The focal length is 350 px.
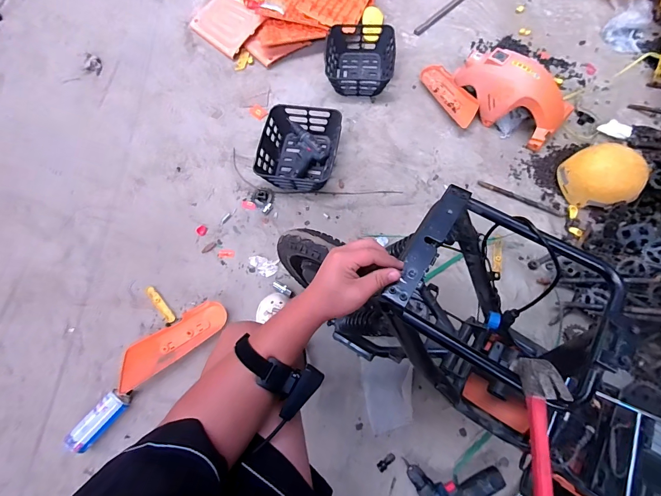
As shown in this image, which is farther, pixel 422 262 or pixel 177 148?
pixel 177 148

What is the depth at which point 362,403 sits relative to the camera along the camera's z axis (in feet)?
3.262

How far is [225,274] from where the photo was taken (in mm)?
1168

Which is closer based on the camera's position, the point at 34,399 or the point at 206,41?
the point at 34,399

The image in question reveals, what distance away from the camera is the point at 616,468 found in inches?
26.71

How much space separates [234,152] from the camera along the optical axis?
1.403m

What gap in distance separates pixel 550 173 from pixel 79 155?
6.128ft

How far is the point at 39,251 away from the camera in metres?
1.173

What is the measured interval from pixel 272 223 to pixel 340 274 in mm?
851

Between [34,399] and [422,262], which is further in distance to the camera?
[34,399]

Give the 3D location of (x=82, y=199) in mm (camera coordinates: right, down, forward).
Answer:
(-927, -180, 1297)

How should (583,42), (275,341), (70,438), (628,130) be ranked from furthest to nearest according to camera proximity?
1. (583,42)
2. (628,130)
3. (70,438)
4. (275,341)

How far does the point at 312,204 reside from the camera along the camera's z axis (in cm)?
127.6

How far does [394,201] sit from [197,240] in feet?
2.360

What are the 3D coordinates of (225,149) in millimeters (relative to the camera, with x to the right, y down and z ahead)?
(-428, -400, 1412)

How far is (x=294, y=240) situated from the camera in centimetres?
80.0

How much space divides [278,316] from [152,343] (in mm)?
771

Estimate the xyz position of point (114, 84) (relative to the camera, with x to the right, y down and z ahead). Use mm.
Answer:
(-989, -747, 1590)

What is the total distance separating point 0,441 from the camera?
3.137ft

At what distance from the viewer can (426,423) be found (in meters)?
0.965

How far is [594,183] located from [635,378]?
62.6 centimetres

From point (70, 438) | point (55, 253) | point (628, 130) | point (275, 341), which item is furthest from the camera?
point (628, 130)

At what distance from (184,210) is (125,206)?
22.6 centimetres
